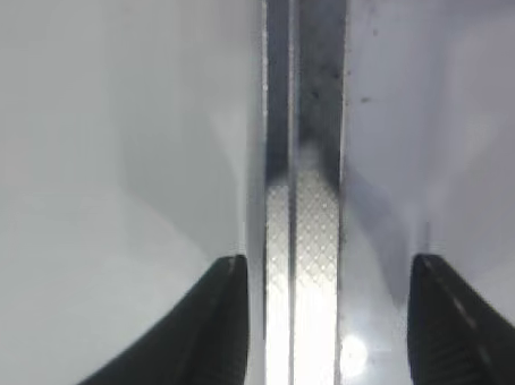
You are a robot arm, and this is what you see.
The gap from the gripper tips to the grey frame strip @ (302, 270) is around 0.008 meters.
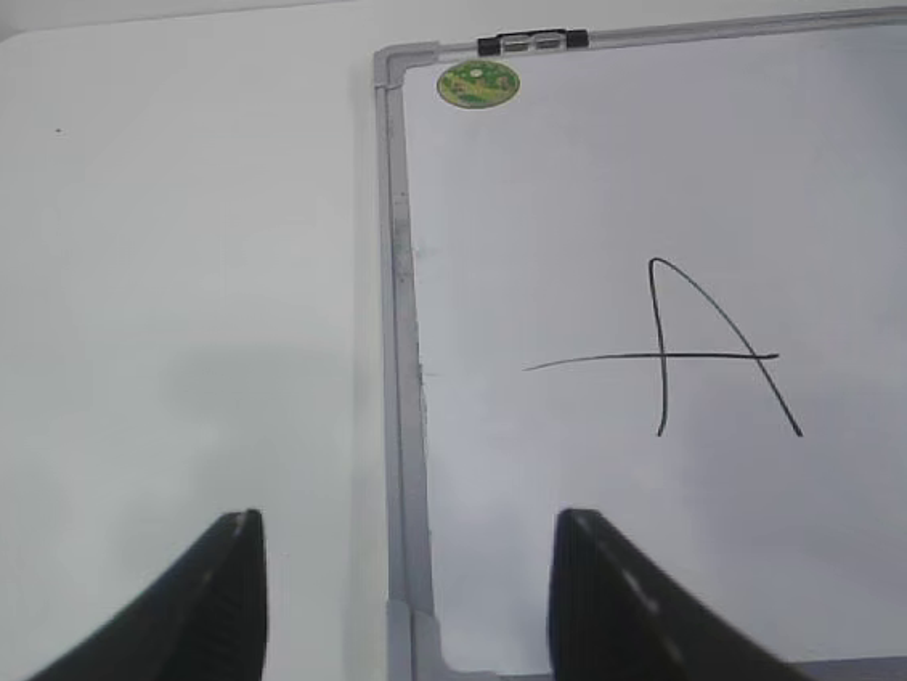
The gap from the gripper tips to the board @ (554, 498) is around 0.224 meters.
